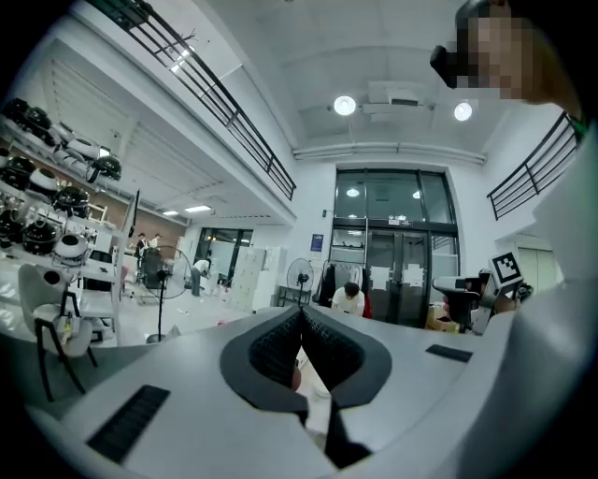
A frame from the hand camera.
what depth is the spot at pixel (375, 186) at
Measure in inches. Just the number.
162.0

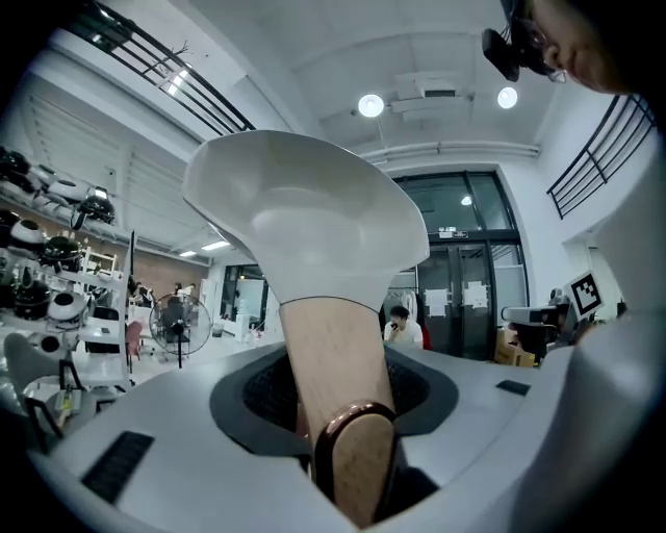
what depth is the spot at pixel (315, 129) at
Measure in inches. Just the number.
145.6

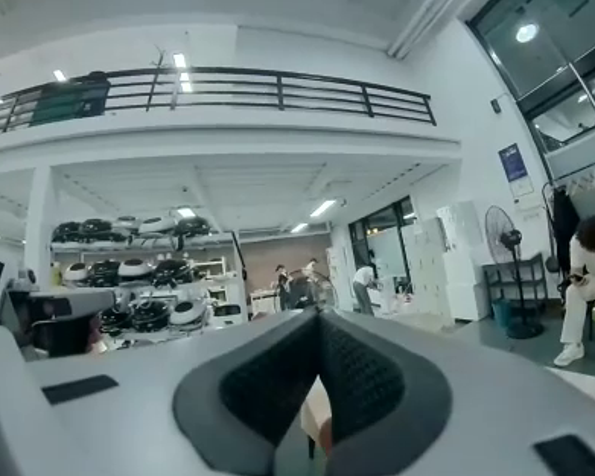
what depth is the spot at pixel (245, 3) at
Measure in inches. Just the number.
104.1

